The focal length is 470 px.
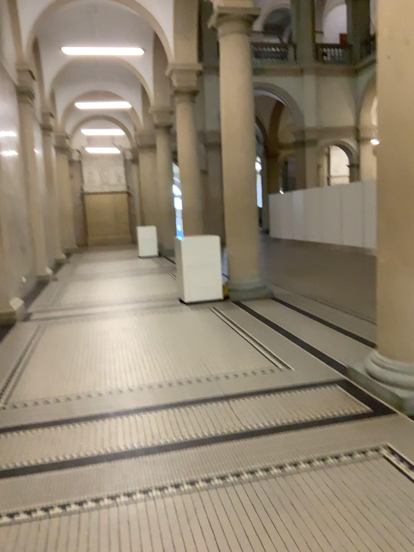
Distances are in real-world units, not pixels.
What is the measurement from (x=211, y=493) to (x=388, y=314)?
1745mm

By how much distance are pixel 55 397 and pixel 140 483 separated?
1.53 metres

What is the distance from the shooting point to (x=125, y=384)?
3.92 metres

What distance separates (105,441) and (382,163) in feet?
8.37

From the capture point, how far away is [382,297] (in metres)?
3.29

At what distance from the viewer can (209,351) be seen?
179 inches

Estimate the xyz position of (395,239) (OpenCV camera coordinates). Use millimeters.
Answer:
(1240, -238, 3098)

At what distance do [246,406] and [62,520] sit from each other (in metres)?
1.49

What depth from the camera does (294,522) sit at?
207cm

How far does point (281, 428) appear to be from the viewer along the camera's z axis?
9.70 ft

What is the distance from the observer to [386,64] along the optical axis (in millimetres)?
3147

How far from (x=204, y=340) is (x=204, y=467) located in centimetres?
235

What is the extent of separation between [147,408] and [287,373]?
1.22 m

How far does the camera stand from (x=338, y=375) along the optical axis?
3779mm

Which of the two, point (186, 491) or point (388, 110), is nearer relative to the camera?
point (186, 491)

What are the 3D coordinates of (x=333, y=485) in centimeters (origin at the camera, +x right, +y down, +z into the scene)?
(63, 103, 232)

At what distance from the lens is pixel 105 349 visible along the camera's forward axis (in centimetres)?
478

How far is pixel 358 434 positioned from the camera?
111 inches

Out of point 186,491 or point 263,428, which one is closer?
point 186,491

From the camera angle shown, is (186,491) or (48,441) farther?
(48,441)

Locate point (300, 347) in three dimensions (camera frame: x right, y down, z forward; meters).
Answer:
(0.89, 0.68, 4.48)
